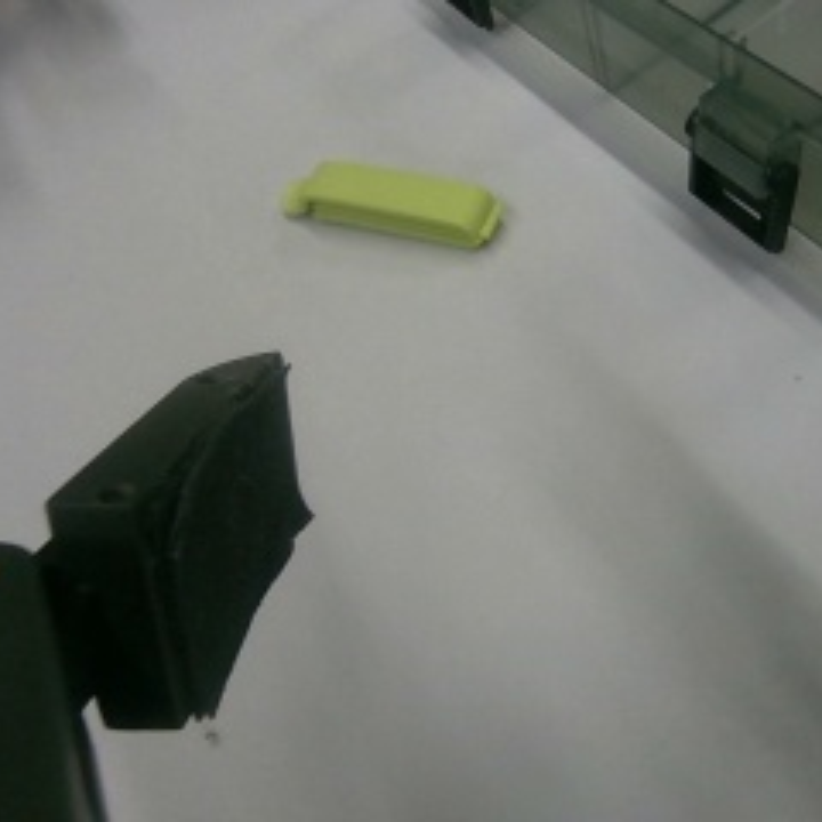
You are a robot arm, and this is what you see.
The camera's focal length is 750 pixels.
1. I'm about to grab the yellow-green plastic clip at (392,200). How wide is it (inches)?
0.6 in
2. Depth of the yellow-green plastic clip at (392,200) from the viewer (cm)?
19.0 cm
